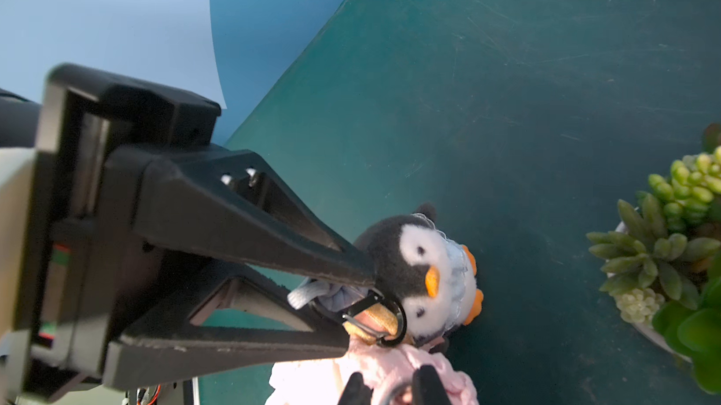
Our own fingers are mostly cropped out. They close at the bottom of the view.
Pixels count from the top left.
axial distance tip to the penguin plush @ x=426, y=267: 6 cm
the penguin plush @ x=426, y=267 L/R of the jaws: right
